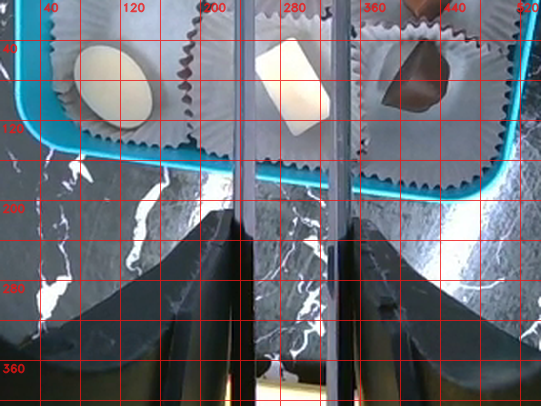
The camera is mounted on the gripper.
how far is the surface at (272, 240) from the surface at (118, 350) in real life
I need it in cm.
23.1 cm
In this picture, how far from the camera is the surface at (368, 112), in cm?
25.9 cm
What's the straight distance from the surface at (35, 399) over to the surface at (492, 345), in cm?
5.3 cm
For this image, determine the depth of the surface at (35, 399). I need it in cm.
4.7 cm
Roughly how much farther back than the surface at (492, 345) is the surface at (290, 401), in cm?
24.9 cm
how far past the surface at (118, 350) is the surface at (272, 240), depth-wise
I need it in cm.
23.0 cm
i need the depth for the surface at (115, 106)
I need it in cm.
27.5 cm
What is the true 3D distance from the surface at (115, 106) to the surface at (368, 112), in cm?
10.7 cm
